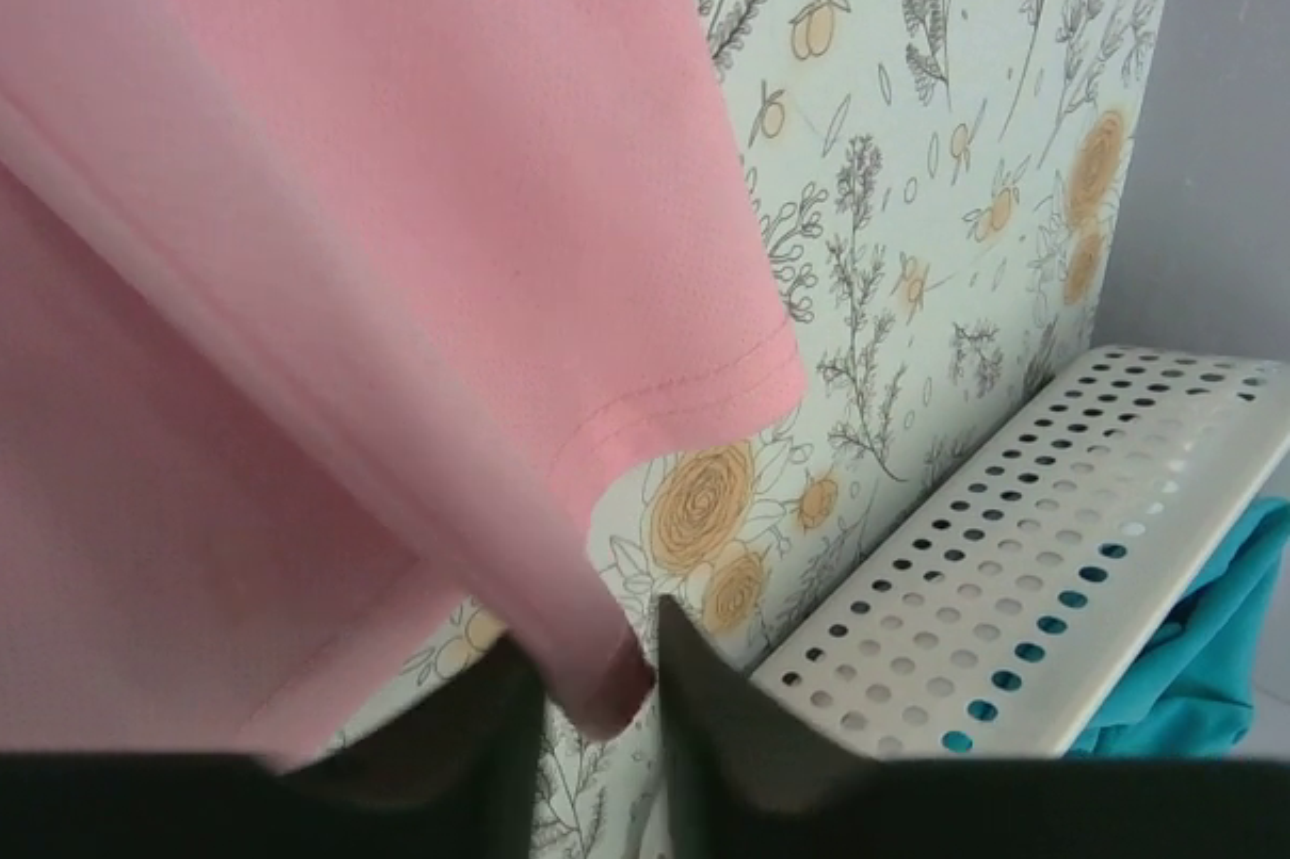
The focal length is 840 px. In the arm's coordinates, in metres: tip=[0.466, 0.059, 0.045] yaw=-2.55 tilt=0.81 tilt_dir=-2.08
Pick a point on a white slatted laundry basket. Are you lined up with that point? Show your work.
White slatted laundry basket: pixel (1035, 559)
Going straight down, the gripper lands at: (507, 546)
Error right in the picture: about 0.153 m
Error up in the picture: about -0.049 m
Picture right, in the arm's axes = (cos(yaw), sin(yaw)) = (cos(-2.55), sin(-2.55)) = (-0.830, -0.558)
Picture up, in the arm's axes = (-sin(yaw), cos(yaw)) = (0.558, -0.830)
Move = error right * picture right + error up * picture up = 0.153 * (-0.830, -0.558) + (-0.049) * (0.558, -0.830) = (-0.154, -0.045) m
New position = tip + move = (0.466, 0.059) + (-0.154, -0.045) = (0.312, 0.014) m
Distance to move = sqrt((-0.154)^2 + (-0.045)^2) = 0.160 m
Lined up (within 0.02 m)? 0.160 >= 0.02, so no
